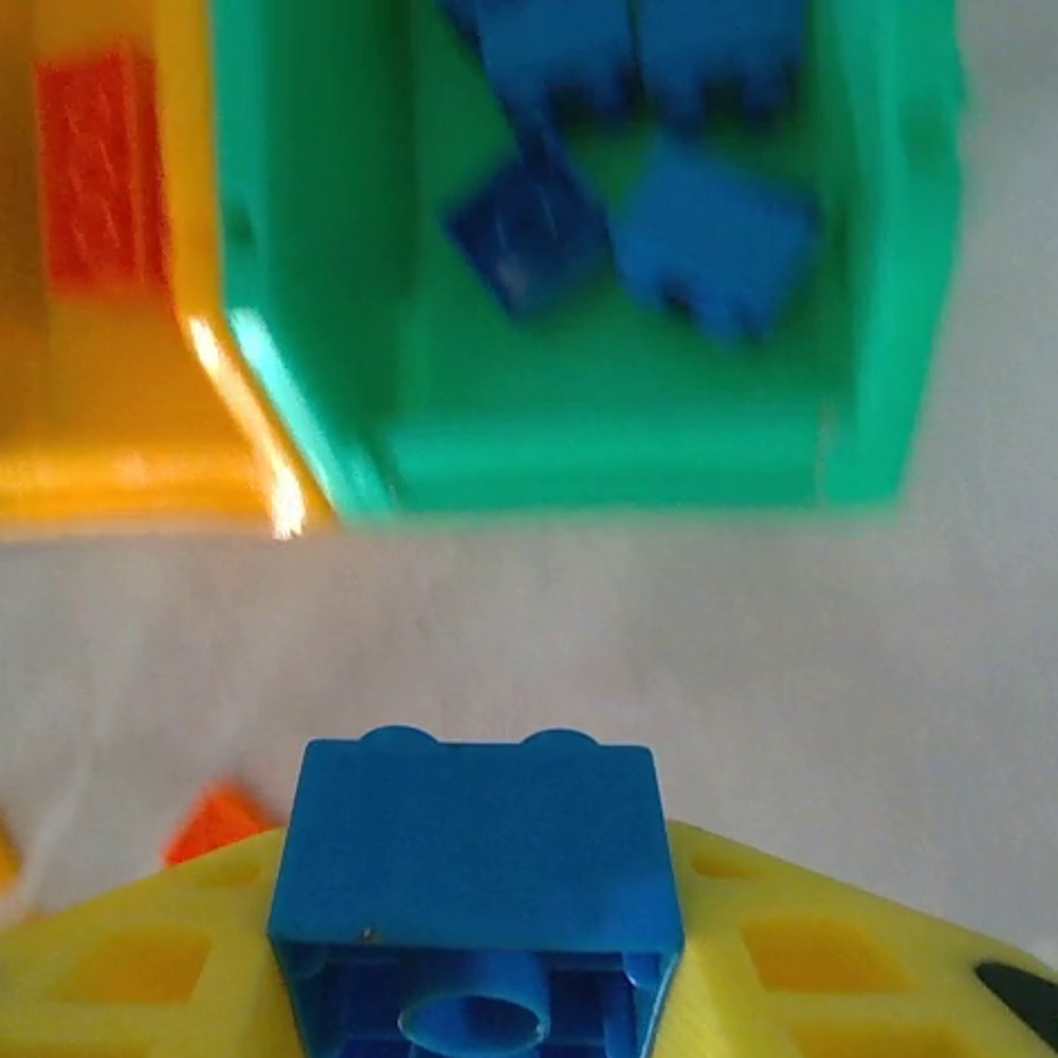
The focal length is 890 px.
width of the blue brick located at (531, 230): 1.2in
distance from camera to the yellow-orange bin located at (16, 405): 10.1in
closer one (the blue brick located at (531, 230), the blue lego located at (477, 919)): the blue lego
